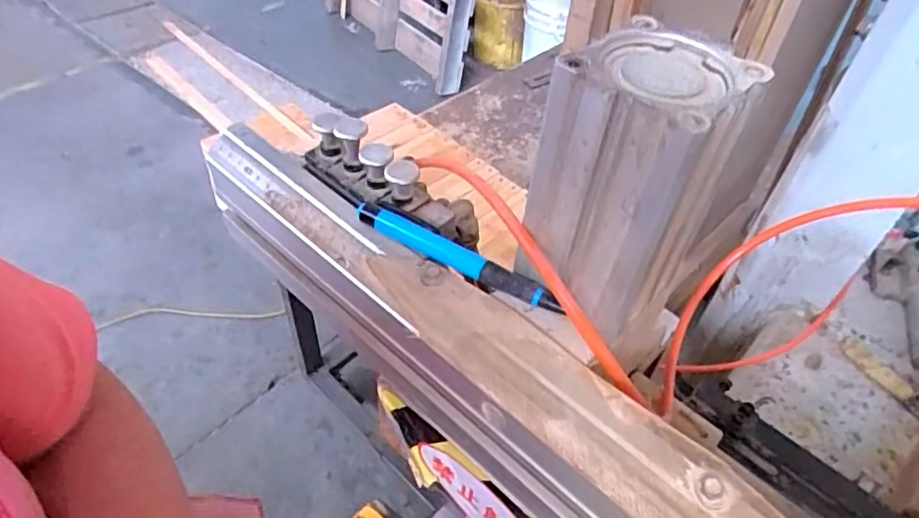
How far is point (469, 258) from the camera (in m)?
0.309
